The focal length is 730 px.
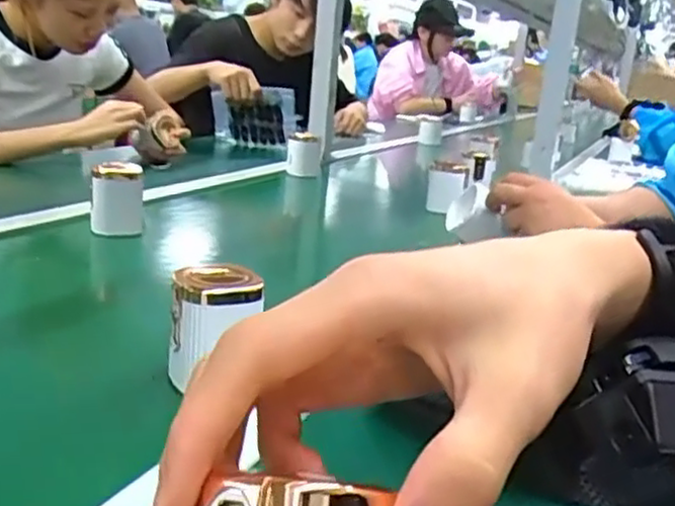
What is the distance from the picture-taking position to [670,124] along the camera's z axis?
1862 mm

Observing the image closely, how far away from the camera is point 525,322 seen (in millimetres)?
214

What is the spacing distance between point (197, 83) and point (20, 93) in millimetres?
406

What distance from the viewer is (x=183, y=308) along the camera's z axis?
44.4cm

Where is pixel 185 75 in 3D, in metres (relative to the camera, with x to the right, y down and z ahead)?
(-0.313, -0.367, 1.512)

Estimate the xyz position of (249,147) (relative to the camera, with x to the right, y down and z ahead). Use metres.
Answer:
(-0.182, -0.218, 1.510)

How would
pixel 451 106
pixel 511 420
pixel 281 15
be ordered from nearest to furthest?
1. pixel 511 420
2. pixel 281 15
3. pixel 451 106

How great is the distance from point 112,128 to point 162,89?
38.0 centimetres

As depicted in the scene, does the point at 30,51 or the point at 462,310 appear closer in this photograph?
the point at 462,310

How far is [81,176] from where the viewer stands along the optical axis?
119.0 cm

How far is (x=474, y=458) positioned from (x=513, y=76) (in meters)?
2.653

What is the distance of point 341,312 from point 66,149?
3.421ft

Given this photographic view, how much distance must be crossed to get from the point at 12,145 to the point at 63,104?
0.233m

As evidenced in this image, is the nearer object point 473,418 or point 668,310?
point 473,418

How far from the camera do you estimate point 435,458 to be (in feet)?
0.618

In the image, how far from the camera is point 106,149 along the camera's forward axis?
1192 mm

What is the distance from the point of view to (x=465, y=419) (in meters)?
0.198

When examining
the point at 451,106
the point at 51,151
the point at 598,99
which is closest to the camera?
the point at 51,151

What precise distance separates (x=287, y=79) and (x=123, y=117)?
0.930 meters

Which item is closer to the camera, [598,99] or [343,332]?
[343,332]

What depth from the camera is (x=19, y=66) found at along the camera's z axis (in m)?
1.189

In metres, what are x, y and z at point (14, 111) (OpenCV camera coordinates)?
(-0.555, -0.243, 1.258)

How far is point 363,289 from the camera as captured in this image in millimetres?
203
